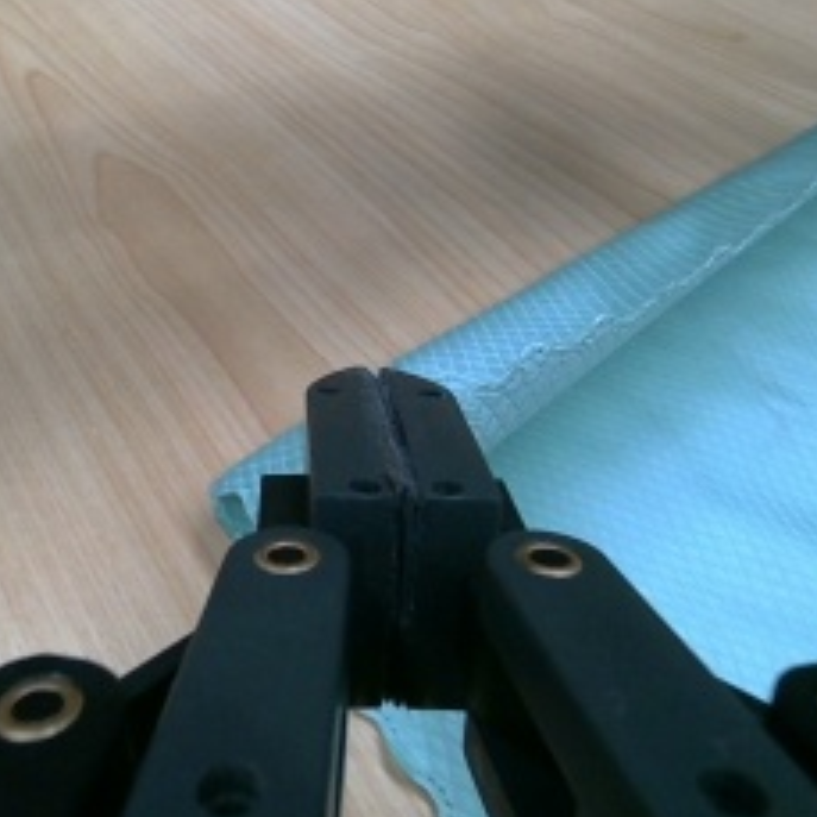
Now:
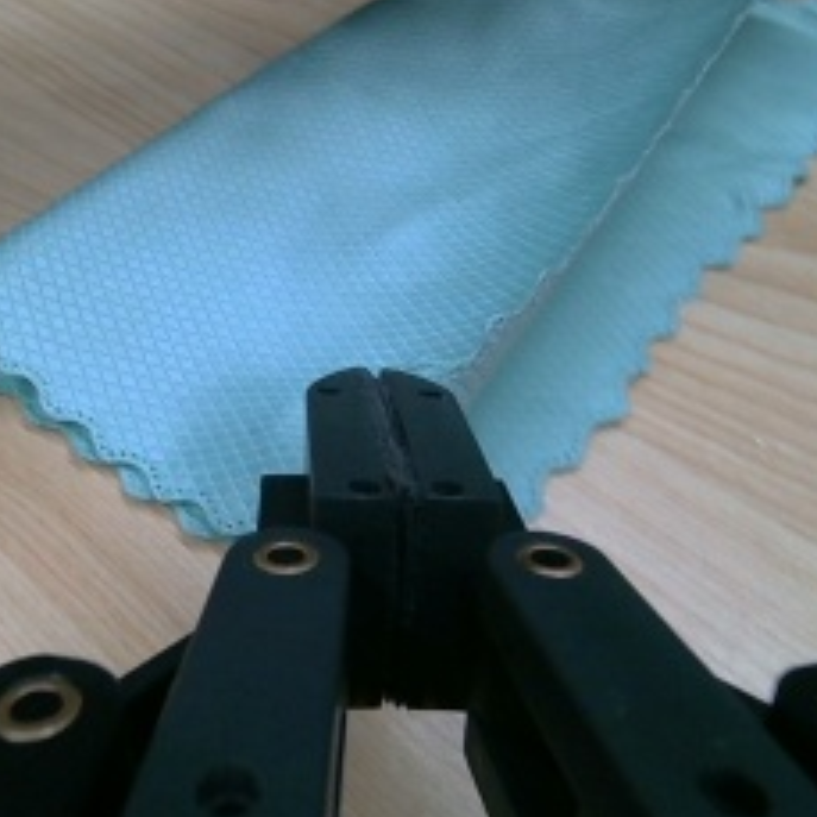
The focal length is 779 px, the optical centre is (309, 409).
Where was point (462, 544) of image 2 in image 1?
on the gripper
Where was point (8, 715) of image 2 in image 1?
on the gripper
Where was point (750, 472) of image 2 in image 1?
out of view
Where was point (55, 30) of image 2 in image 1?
[511, 262]
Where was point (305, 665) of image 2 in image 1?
on the gripper
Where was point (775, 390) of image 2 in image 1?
out of view
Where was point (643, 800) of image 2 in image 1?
on the gripper
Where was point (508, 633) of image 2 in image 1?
on the gripper
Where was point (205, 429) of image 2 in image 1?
out of view
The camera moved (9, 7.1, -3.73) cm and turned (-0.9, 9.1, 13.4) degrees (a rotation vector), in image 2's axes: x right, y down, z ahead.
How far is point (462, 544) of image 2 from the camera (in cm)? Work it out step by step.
Match in image 1: it moves with the camera, so can't triangulate
Estimated depth ≈ 7.9 cm
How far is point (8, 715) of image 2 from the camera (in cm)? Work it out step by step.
Match in image 1: it moves with the camera, so can't triangulate
Estimated depth ≈ 5.7 cm
